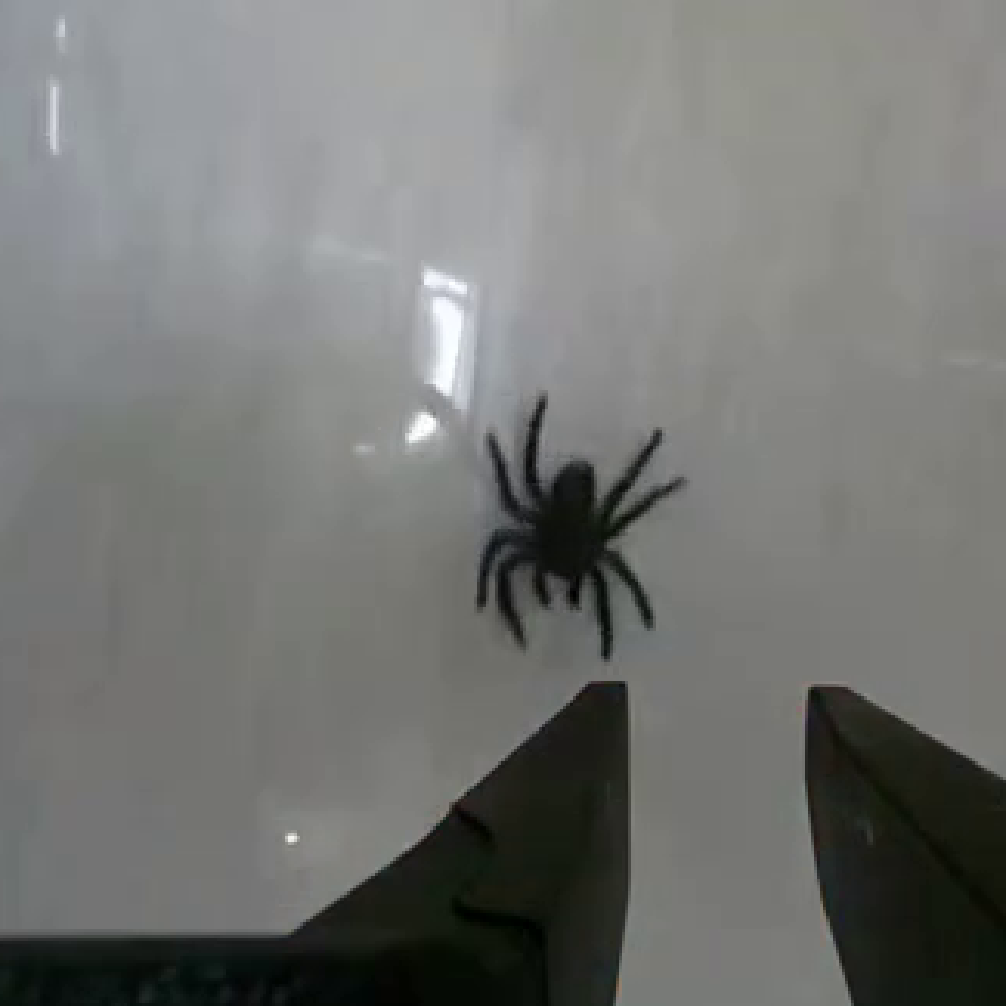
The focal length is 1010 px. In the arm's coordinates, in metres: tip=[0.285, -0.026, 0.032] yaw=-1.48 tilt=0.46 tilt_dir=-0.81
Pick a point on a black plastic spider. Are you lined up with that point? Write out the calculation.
Black plastic spider: at (564, 530)
Where the gripper would land: (603, 670)
Error right in the image ≈ -0.006 m
Error up in the image ≈ 0.021 m
Image right, in the arm's axes = (cos(yaw), sin(yaw)) = (cos(-1.48), sin(-1.48)) = (0.091, -0.996)
Image up, in the arm's axes = (-sin(yaw), cos(yaw)) = (0.996, 0.091)
Move = error right × image right + error up × image up = -0.006 × (0.091, -0.996) + 0.021 × (0.996, 0.091) = (0.020, 0.008) m
Goal = tip + move = (0.285, -0.026) + (0.020, 0.008) = (0.305, -0.018) m
Distance to move = √(0.020² + 0.008²) = 0.022 m
Lined up (within 0.02 m)? 0.022 ≥ 0.02, so no
